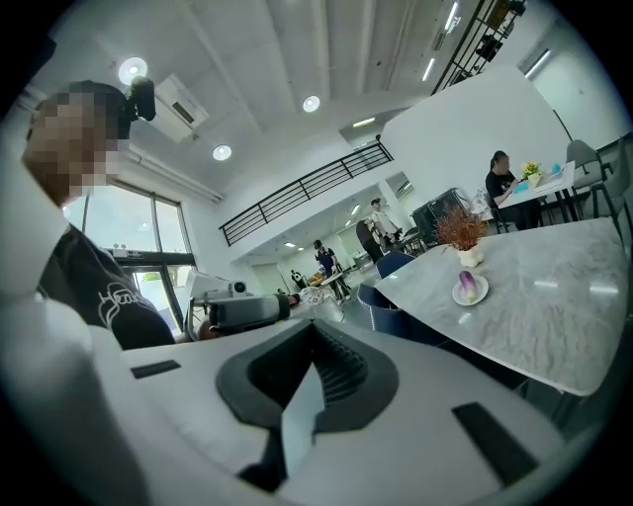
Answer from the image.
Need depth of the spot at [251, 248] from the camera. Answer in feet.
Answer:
14.9
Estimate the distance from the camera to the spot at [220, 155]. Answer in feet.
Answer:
11.1
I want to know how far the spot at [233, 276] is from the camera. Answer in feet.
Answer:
14.2
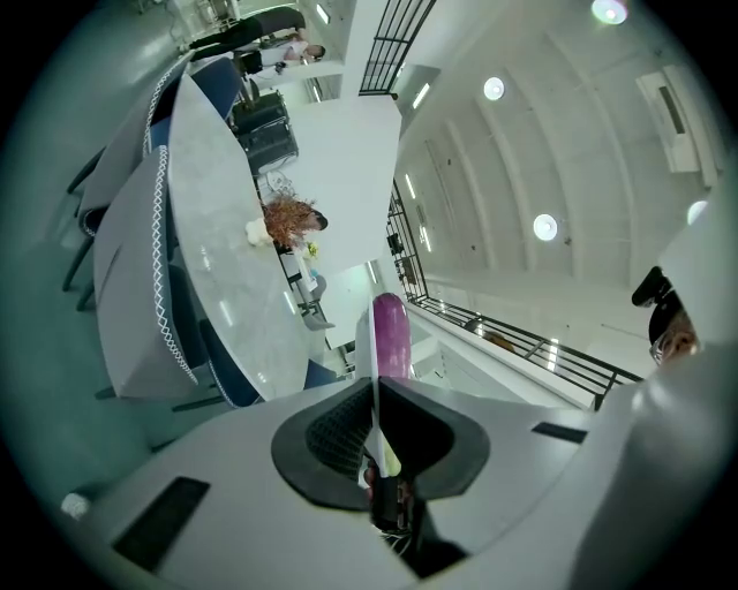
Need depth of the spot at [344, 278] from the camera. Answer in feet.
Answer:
18.6
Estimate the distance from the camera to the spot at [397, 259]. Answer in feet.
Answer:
17.7
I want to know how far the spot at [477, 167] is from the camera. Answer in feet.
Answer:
13.5
